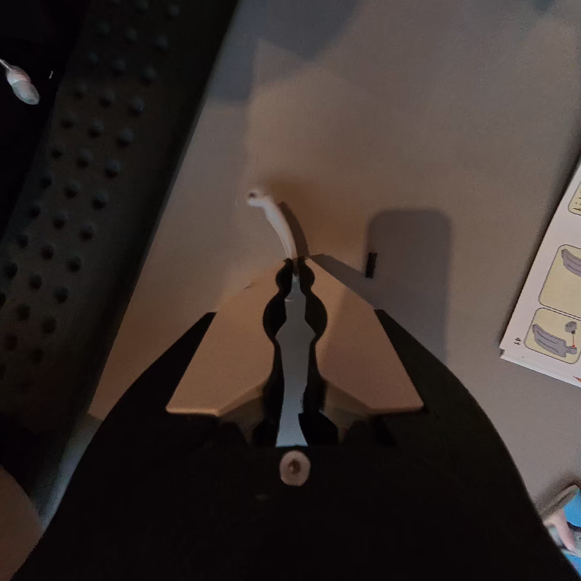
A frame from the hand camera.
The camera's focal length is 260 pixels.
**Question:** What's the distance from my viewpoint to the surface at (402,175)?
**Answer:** Around 16.0 centimeters

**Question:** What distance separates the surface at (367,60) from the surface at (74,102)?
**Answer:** Around 19.7 centimeters

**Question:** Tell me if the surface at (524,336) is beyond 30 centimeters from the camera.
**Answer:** No

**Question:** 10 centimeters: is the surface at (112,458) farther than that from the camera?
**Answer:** No

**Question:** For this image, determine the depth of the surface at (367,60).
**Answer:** Around 16.5 centimeters

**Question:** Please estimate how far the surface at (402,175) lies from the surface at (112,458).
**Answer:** Around 18.2 centimeters

